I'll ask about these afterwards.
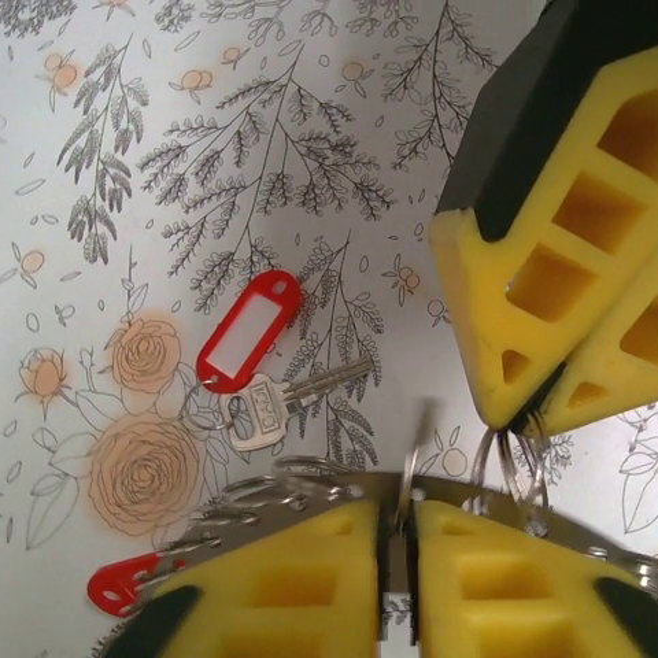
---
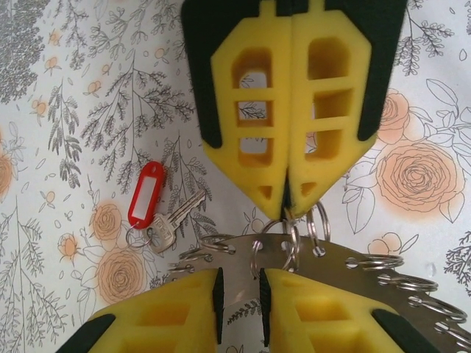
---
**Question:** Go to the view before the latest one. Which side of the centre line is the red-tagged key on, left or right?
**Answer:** Left

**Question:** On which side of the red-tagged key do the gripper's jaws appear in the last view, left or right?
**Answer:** Right

